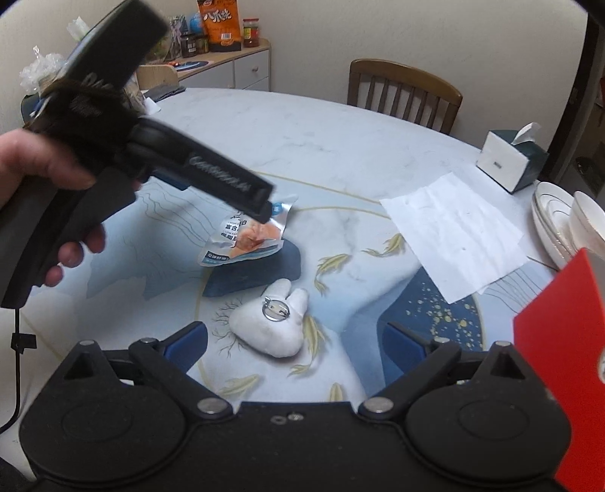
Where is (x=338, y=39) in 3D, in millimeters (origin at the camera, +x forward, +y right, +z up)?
(860, 168, 866)

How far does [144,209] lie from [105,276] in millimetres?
94

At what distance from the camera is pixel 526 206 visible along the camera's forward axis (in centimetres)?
34.1

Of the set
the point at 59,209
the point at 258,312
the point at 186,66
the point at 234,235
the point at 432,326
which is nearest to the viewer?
the point at 59,209

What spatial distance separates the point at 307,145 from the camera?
38.6 cm

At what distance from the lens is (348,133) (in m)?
0.420

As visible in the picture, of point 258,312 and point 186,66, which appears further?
point 186,66

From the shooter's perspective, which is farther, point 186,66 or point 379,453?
point 186,66

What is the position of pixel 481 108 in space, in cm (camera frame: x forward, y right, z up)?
(83.4, 74.7, 60.8)

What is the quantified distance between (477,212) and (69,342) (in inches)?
18.55

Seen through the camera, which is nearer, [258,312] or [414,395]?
[414,395]

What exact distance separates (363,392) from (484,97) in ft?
3.899

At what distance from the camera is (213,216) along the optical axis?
0.281 metres

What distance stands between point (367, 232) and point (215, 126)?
32.2cm

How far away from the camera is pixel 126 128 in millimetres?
106

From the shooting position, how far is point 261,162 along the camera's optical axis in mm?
349

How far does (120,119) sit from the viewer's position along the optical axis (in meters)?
0.101

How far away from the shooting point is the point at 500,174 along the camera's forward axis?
14.17 inches

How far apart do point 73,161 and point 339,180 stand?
289 millimetres

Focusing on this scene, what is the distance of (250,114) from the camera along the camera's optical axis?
0.456m

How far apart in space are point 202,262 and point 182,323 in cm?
5.2

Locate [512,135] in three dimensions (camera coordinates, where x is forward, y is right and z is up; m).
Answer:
(0.342, 0.369, 0.211)

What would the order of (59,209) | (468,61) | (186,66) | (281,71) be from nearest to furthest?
1. (59,209)
2. (186,66)
3. (468,61)
4. (281,71)
